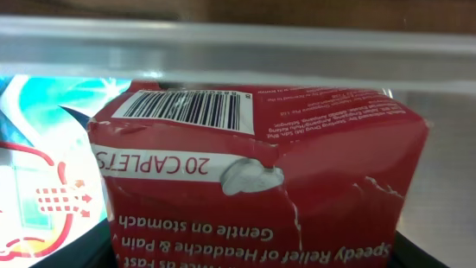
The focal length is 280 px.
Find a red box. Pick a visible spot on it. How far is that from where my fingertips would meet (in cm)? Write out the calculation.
Where the fingertips would meet: pixel (245, 214), depth ≈ 9.5 cm
Red box: pixel (257, 173), depth ≈ 5.5 cm
Forward = object depth − fingertip depth = 5.5 − 9.5 = -4.0 cm
Right of the fingertips ≈ 0.2 cm
Down from the fingertips ≈ -2.3 cm
Distance = √(forward² + right² + down²) = √((-4.0)² + 0.2² + (-2.3)²) = 4.6 cm
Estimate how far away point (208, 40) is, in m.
0.124
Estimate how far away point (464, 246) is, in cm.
16.1
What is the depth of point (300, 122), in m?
0.061
